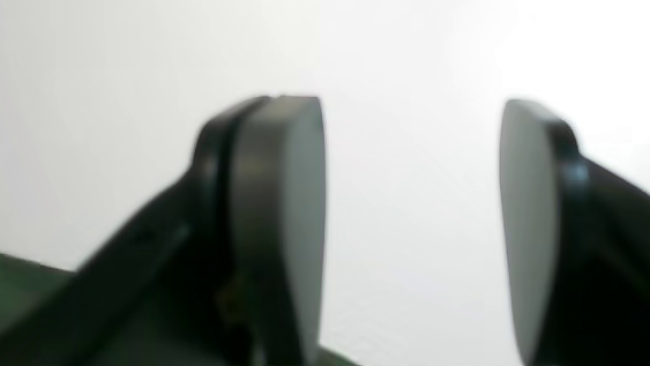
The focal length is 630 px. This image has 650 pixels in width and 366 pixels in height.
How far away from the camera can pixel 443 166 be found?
210 millimetres

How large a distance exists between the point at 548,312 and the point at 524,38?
0.151 m

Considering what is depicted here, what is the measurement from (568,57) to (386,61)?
0.209 ft

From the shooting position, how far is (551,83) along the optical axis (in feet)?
0.691

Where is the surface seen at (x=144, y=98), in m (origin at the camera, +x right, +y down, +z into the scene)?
(-0.058, -0.028, 0.220)

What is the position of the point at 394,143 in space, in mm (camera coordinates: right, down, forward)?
(24, -13, 213)

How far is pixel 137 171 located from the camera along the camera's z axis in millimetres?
216

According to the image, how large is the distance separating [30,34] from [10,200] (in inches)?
2.20

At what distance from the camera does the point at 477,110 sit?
0.694ft

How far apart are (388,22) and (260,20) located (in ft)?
0.144

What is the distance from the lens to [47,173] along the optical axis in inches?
8.53

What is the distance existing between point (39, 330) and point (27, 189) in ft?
0.527

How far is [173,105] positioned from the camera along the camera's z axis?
8.62 inches

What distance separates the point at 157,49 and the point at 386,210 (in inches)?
3.70

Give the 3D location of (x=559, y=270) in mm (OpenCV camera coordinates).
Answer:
(31, 12, 81)

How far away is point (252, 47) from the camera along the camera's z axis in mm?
221

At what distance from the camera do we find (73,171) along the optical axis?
216mm

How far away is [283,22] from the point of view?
22.2cm
